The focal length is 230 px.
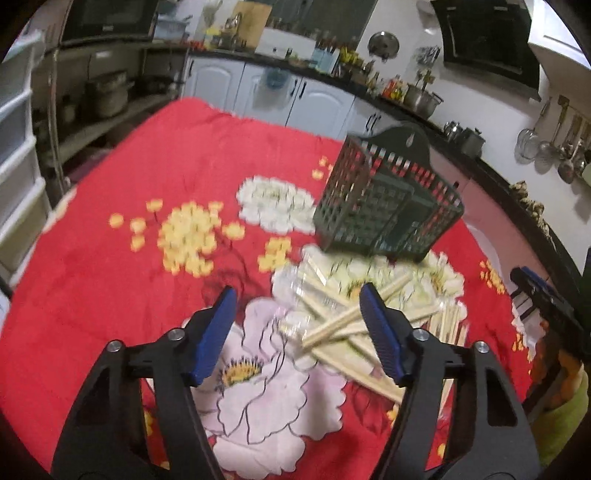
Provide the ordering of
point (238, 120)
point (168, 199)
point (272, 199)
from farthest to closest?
point (238, 120)
point (272, 199)
point (168, 199)

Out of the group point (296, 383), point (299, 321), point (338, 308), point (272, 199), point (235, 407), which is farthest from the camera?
point (272, 199)

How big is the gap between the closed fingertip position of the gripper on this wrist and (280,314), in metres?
0.06

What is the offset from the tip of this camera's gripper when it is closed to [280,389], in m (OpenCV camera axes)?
(-0.010, 0.075, 0.004)

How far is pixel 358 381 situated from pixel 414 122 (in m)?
0.98

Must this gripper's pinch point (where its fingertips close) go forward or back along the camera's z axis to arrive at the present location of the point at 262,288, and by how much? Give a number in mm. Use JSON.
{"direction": "forward", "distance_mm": 63}

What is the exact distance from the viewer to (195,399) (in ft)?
0.36

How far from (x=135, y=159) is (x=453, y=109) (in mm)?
1738

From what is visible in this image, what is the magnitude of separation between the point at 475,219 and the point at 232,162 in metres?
0.64

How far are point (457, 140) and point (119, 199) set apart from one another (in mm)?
1408

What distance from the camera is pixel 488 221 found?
1.491 ft

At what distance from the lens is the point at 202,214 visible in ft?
0.76

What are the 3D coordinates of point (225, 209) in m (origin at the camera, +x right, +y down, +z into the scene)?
(-0.079, -0.030, 0.250)

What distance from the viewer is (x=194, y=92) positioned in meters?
1.27

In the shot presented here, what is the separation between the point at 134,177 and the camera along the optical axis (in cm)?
23.4

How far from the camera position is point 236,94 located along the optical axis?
52.73 inches

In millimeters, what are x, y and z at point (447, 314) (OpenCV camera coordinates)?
(205, 107, 243)

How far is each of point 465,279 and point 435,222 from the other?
0.532 ft

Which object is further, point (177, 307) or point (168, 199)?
point (168, 199)

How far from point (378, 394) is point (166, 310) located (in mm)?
186

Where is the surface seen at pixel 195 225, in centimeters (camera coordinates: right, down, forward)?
(-10.2, -1.0, 21.9)

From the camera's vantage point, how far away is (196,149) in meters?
0.32

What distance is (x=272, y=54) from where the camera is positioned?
5.046 ft

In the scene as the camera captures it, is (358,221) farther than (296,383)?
Yes

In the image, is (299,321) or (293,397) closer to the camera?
(293,397)

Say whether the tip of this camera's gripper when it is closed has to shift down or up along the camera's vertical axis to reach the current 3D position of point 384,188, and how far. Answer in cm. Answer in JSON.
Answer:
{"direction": "up", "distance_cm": 7.9}

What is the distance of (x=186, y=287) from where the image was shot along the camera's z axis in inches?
6.68
